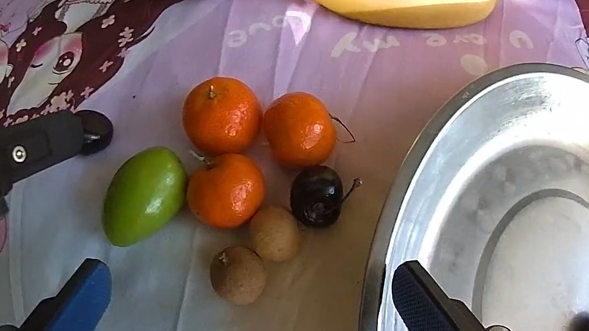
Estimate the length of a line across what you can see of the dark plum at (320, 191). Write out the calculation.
Actual size ≈ 2.8 cm
Opposite edges: (300, 223), (334, 170)
Size in pixels = sqrt((334 - 300)^2 + (223 - 170)^2) = 63 px
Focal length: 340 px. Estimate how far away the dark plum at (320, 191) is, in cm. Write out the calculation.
Distance = focal length * actual size / size in pixels = 340 * 2.8 / 63 = 15.1 cm
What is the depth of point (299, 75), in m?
0.193
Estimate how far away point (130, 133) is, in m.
0.201
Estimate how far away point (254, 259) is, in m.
0.145
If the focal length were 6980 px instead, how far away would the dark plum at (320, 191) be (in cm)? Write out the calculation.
Distance = focal length * actual size / size in pixels = 6980 * 2.8 / 63 = 310.2 cm
